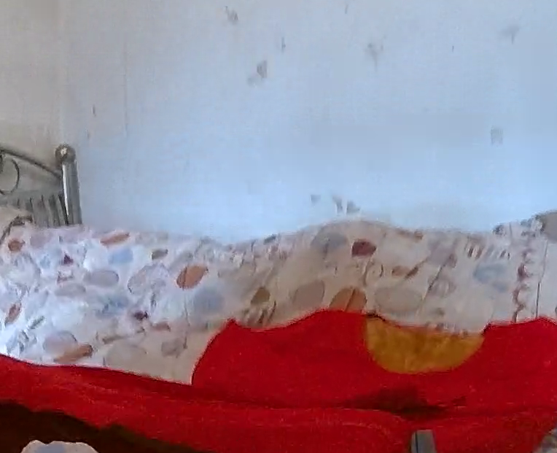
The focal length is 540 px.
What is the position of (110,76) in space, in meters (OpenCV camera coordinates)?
(-0.700, -0.620, 2.084)

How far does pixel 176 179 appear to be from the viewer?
200.0 cm

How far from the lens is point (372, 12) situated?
1.64m

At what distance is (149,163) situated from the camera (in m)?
2.04

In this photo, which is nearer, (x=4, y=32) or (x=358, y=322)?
(x=358, y=322)

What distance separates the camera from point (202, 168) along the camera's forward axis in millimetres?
1948

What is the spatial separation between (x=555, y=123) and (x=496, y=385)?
4.019 feet

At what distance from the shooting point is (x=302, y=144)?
1780 mm

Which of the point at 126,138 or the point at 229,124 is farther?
the point at 126,138

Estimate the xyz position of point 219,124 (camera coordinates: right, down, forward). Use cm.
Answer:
(-21.8, -36.2, 189.9)

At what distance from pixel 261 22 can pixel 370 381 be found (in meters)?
1.54

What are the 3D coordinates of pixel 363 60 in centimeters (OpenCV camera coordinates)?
(24.9, -53.6, 166.6)

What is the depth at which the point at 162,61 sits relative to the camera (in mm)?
1971

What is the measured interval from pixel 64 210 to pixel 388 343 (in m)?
1.87

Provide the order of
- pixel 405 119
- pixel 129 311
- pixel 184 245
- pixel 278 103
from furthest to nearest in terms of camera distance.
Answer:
pixel 278 103 → pixel 405 119 → pixel 184 245 → pixel 129 311

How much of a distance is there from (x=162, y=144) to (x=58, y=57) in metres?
0.72

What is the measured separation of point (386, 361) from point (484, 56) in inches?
48.77

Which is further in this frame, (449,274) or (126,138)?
(126,138)

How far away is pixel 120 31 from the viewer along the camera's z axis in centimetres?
204.4

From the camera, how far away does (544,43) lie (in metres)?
1.43

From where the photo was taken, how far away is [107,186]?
7.039 feet

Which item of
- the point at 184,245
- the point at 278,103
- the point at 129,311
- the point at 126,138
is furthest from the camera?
the point at 126,138

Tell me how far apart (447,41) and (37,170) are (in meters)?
1.59
